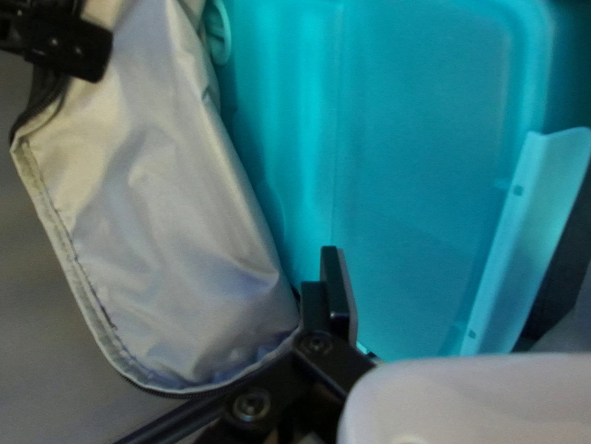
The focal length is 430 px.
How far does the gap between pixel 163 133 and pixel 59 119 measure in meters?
0.072

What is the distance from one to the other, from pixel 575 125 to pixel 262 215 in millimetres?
170

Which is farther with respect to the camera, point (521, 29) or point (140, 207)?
point (140, 207)

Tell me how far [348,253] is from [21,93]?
0.671m

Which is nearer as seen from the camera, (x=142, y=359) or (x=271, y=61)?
(x=271, y=61)

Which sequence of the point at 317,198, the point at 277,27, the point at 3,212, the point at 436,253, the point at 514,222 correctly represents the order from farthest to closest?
1. the point at 3,212
2. the point at 317,198
3. the point at 277,27
4. the point at 436,253
5. the point at 514,222

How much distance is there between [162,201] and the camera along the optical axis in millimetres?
270

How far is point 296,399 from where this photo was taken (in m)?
0.094

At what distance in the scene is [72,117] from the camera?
0.891 feet

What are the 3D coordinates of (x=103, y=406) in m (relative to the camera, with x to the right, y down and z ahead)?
(-0.276, 0.266, 0.597)

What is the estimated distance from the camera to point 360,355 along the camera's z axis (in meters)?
0.098

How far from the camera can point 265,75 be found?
24.1 cm

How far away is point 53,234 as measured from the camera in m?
0.279

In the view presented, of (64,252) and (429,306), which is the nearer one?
(429,306)

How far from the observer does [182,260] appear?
27.0cm

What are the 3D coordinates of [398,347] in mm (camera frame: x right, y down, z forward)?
(56, 68, 229)

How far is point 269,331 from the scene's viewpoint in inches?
11.23

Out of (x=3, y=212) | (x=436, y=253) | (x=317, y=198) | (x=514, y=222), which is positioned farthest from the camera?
(x=3, y=212)

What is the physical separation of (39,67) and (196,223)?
130 millimetres

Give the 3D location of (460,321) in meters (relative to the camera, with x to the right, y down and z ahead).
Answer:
(0.073, 0.044, 0.189)

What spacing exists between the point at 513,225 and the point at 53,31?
25.4cm

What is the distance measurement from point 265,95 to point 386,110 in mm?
90

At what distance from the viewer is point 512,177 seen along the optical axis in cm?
14.7
